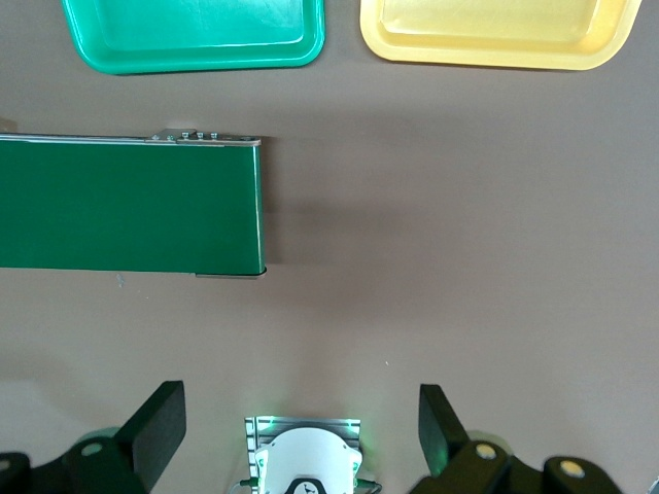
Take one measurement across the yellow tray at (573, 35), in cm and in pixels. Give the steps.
True size ≈ 25.9 cm
Edge pixels: (363, 34), (627, 34)
Apparent size = 627 - 363 = 264 px
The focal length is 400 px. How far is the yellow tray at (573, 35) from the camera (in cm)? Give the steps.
Depth = focal length × true size / apparent size = 400 × 25.9 / 264 = 39.2 cm
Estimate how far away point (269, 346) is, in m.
0.60
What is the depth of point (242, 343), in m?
0.60
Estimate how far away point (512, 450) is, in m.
0.71
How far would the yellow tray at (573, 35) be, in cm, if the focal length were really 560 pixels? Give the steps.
Depth = focal length × true size / apparent size = 560 × 25.9 / 264 = 54.9 cm
